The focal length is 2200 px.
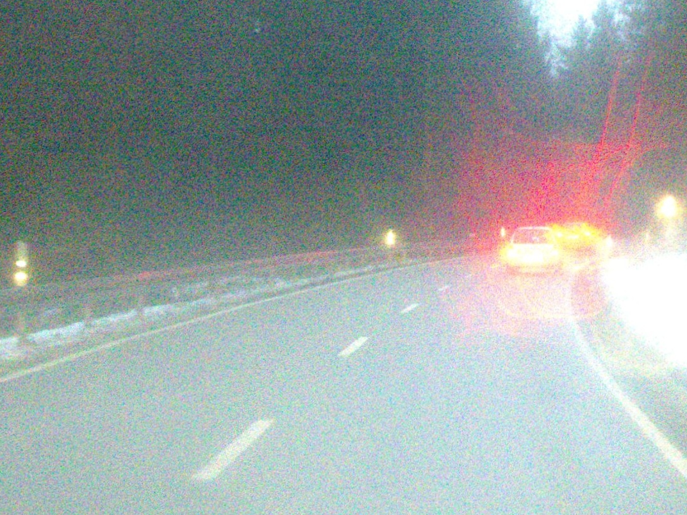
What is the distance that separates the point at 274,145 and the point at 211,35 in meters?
21.0

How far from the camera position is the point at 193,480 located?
13.5 meters

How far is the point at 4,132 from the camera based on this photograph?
4489 centimetres

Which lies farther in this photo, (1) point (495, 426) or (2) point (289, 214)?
(2) point (289, 214)

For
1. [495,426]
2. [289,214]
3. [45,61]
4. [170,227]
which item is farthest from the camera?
[289,214]

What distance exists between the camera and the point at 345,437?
16190mm

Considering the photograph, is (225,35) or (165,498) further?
(225,35)

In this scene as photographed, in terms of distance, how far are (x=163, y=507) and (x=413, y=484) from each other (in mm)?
1661

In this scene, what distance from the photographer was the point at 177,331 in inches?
1255

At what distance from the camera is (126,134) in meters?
55.7

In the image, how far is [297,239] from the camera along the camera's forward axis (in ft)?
259

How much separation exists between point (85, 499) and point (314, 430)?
4352 mm

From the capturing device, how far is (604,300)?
2606 cm

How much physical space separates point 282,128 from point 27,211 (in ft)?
123

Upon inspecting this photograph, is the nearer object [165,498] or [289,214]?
[165,498]

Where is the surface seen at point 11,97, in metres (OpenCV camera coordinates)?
(-6.77, -3.25, 45.09)

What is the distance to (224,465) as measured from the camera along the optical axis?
47.4ft

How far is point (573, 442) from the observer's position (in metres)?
15.7

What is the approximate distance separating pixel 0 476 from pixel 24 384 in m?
7.72

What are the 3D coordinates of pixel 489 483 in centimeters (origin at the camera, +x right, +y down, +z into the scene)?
(90, 137, 1342)

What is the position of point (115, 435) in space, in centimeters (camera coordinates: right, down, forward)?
(-164, 127, 1585)

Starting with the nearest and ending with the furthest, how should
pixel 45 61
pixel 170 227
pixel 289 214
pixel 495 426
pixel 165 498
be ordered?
pixel 165 498 < pixel 495 426 < pixel 45 61 < pixel 170 227 < pixel 289 214

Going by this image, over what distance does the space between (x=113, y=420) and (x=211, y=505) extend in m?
5.24
